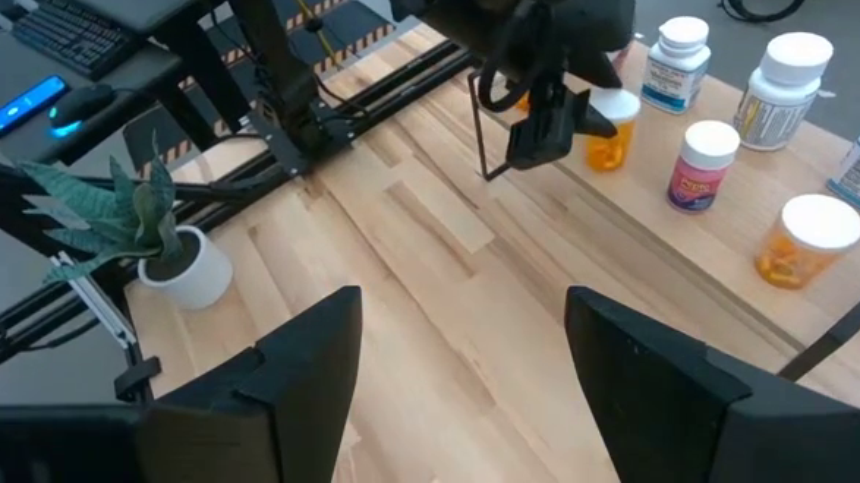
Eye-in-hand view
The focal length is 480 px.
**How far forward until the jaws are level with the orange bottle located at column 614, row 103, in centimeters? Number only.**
34.1

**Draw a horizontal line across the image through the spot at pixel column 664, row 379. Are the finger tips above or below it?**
above

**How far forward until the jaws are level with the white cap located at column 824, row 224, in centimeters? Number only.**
20.4

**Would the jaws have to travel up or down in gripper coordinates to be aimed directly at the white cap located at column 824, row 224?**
down

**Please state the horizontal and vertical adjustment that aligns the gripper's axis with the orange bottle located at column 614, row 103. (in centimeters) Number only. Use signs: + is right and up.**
(16.1, 0.7)

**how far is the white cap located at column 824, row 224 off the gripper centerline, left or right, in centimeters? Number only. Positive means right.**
26.2

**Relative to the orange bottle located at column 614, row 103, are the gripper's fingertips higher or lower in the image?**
lower

